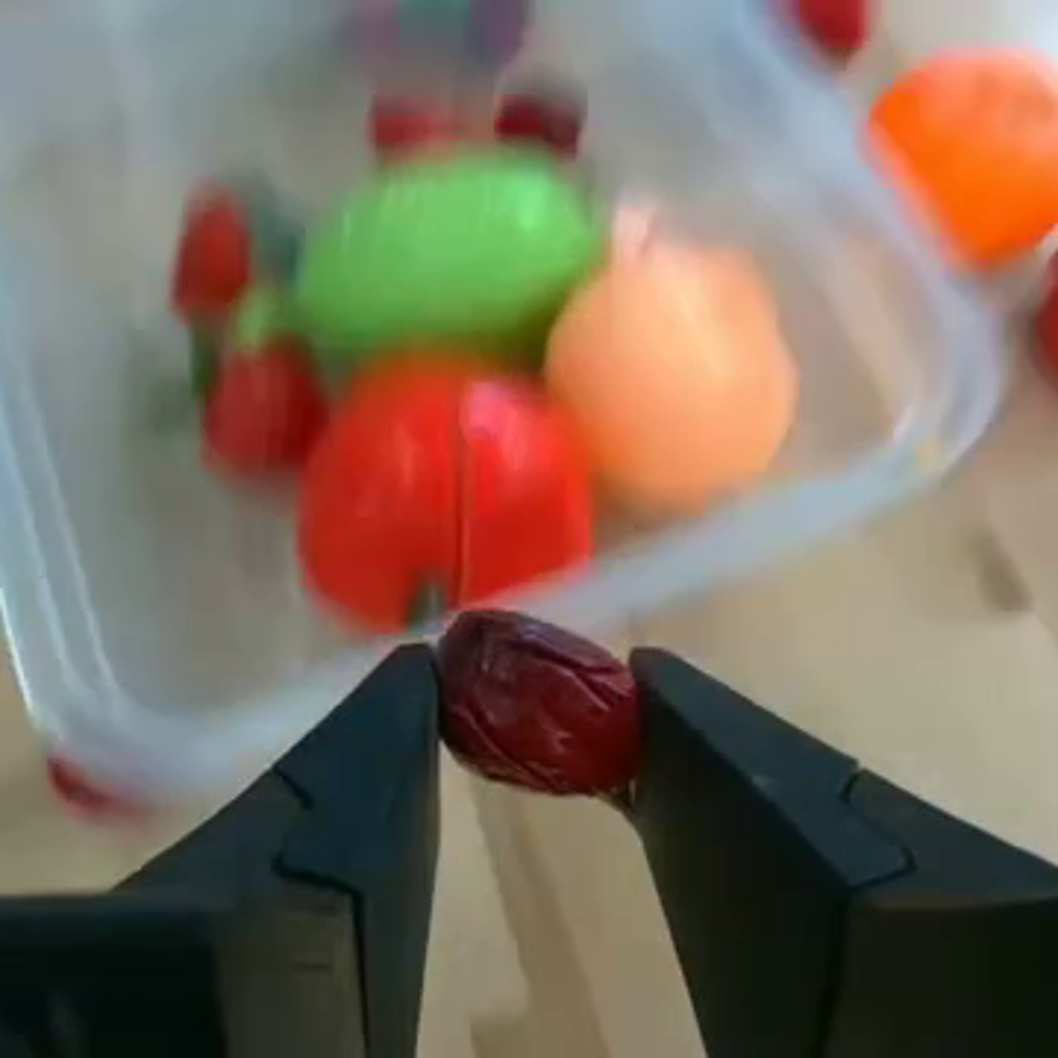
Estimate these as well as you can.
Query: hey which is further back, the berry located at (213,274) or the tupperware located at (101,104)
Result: The tupperware.
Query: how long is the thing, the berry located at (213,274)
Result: 3.0cm.
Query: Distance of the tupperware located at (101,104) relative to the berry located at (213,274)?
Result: 10.2cm.
